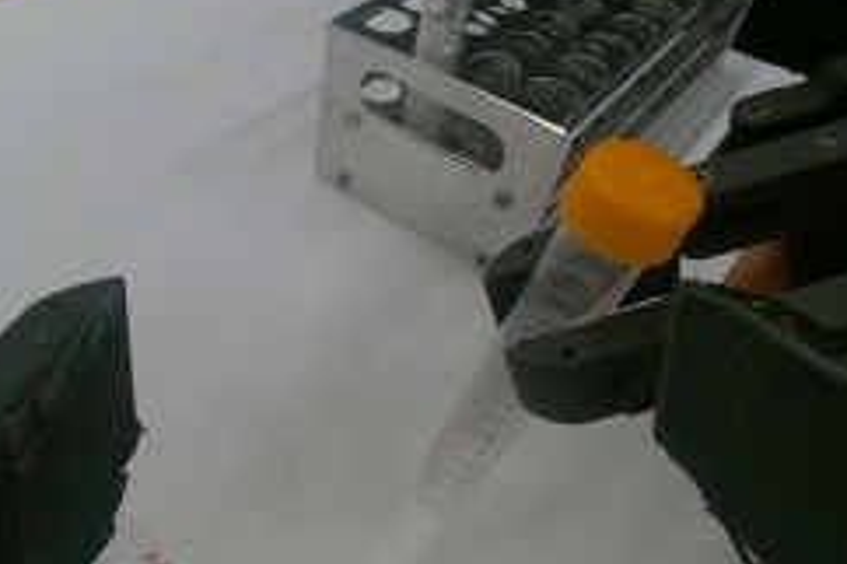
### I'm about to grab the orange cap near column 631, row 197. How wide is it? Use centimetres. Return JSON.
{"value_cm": 2.0}

